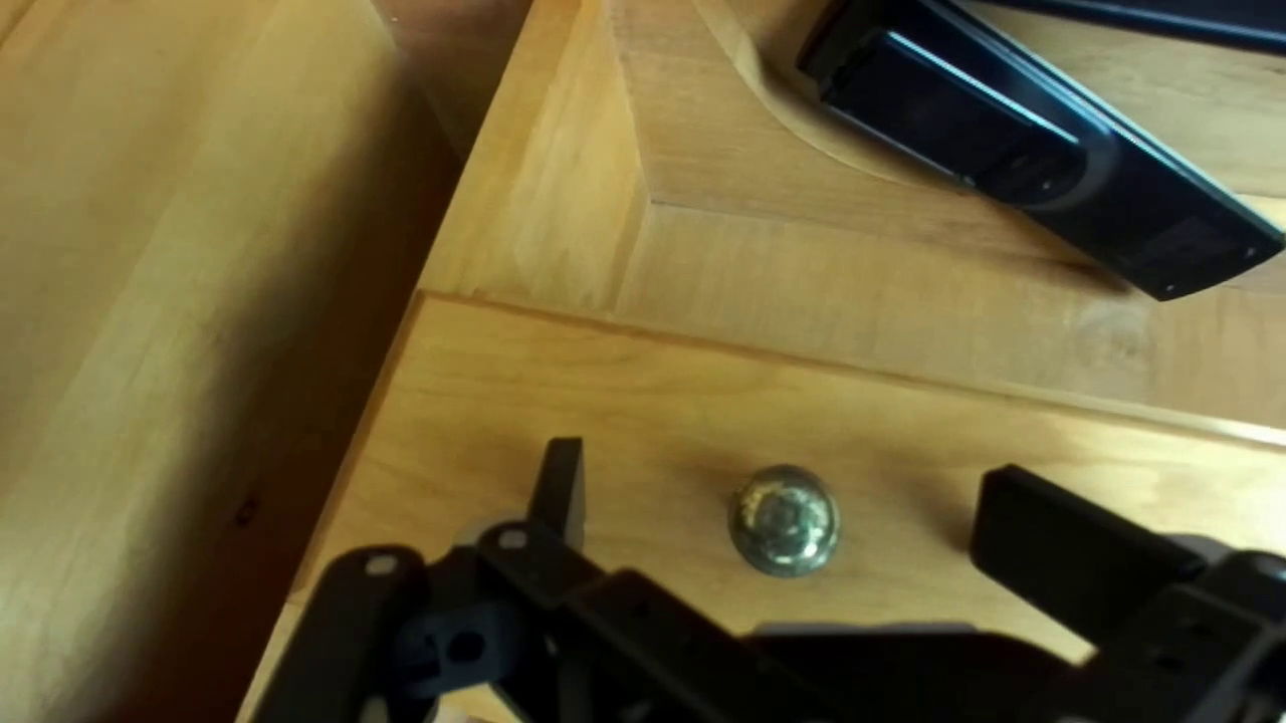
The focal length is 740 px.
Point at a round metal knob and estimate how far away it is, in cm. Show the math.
Pixel: (784, 510)
Opposite edges: (728, 521), (839, 521)
Size in the image = 839 - 728 = 111 px
Real size ≈ 2.1 cm
Depth = focal length * real size / size in the image = 740 * 2.1 / 111 = 14.0 cm
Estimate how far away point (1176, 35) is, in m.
0.179
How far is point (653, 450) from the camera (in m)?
0.165
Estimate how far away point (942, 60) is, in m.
0.233
